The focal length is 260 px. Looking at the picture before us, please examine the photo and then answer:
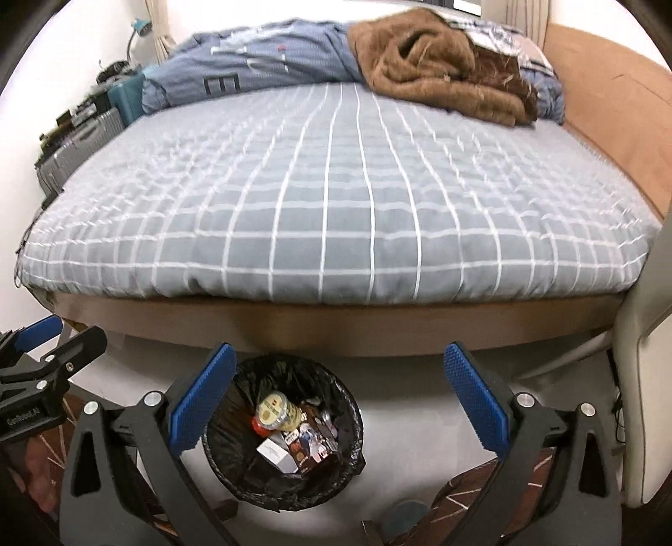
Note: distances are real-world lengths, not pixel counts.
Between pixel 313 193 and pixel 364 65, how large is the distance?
751 millimetres

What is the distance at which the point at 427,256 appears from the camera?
25.0 centimetres

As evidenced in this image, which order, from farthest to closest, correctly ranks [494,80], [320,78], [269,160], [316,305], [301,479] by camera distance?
[320,78], [494,80], [301,479], [269,160], [316,305]

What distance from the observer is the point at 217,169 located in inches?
13.71

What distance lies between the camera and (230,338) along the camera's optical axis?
0.393 metres

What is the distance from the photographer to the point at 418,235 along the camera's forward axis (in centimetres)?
25.4

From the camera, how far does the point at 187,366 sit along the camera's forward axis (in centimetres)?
65.7

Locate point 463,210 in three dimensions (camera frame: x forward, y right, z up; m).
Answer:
(0.274, 0.142, 0.074)

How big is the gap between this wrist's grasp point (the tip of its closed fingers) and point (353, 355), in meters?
0.317

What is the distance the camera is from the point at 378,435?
0.553m

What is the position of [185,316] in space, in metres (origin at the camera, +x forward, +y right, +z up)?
(0.342, -0.241, -0.066)

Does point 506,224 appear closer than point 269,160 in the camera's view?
Yes

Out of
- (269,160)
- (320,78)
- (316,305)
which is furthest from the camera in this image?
(320,78)

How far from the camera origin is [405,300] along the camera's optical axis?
266mm

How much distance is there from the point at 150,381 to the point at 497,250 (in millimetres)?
948

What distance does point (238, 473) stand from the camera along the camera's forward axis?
33.0 cm

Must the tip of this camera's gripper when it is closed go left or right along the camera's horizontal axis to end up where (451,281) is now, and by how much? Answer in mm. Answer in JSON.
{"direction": "right", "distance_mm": 111}

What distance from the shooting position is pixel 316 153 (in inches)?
14.01

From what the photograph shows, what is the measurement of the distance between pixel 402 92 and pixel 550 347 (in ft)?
3.161

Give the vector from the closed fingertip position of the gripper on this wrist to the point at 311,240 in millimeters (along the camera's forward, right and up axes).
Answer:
(121, -31, 68)

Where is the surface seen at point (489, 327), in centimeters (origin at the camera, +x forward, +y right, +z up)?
(35.8, 23.3, -8.6)

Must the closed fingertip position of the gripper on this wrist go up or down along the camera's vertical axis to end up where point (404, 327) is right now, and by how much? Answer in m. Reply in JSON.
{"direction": "down", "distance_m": 0.038}

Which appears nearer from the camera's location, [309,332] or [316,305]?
[316,305]

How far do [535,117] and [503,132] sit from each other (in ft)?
0.985

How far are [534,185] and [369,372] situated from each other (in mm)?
586

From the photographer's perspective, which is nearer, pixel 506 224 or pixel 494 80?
pixel 506 224

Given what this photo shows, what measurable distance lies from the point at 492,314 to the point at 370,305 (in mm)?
184
